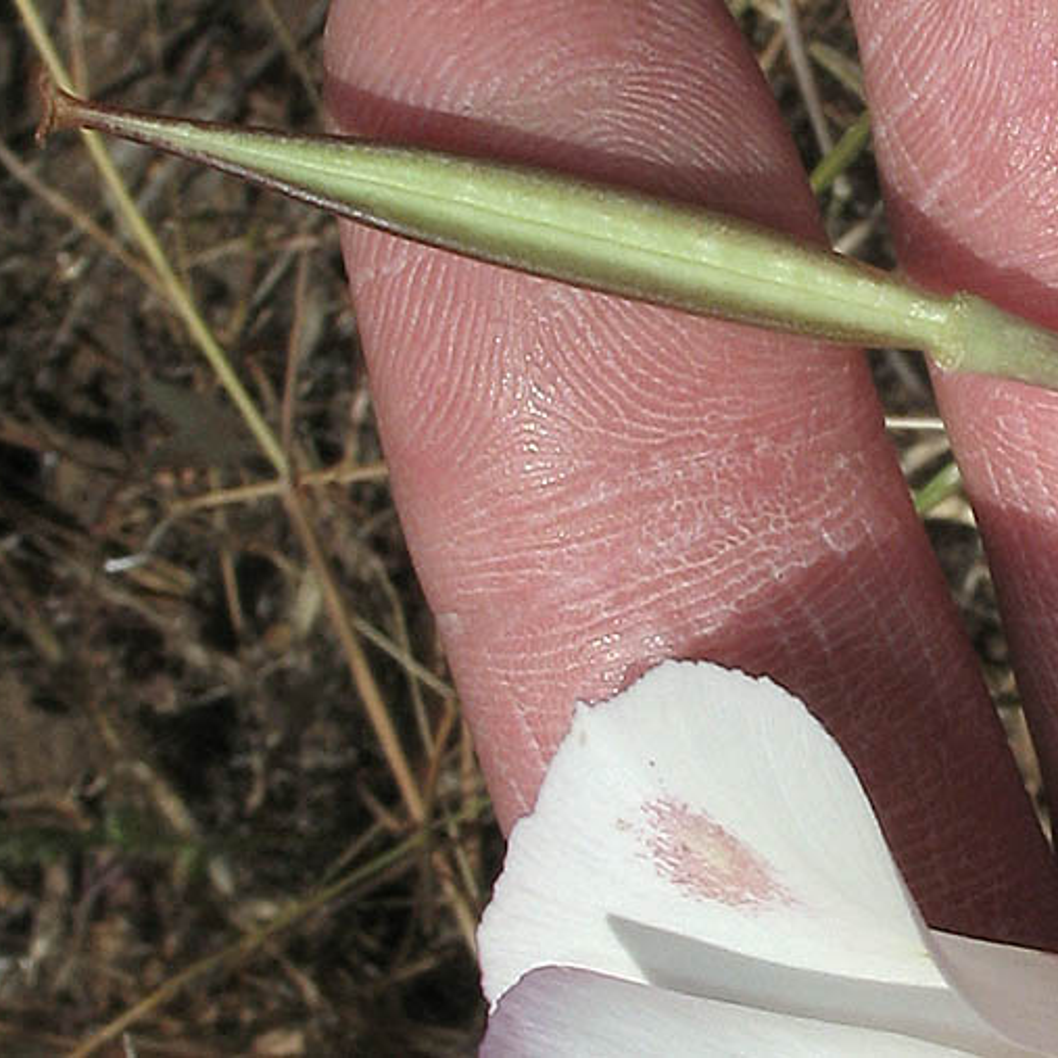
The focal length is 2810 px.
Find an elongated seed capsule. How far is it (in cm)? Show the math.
Position in the image: (554, 226)
Edges: (46, 101), (942, 320)
Span in the image = √((942 − 46)² + (320 − 101)²) = 922 px
True span ≈ 3.5 cm
Depth = focal length × true span / span in the image = 2810 × 3.5 / 922 = 10.7 cm
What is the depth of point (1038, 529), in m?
0.127
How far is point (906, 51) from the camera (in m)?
0.125
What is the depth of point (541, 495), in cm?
12.2
